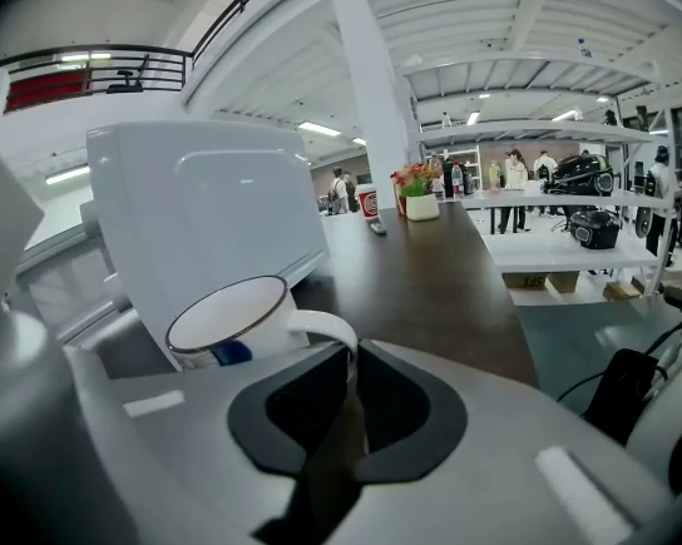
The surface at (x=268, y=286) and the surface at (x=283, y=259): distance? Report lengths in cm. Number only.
13.9
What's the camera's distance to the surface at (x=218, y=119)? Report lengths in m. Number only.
1.938
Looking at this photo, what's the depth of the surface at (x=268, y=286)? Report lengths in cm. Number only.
13.0
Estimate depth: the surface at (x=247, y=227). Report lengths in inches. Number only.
8.3
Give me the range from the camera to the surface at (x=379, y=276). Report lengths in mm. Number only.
287
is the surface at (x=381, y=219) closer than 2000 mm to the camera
yes
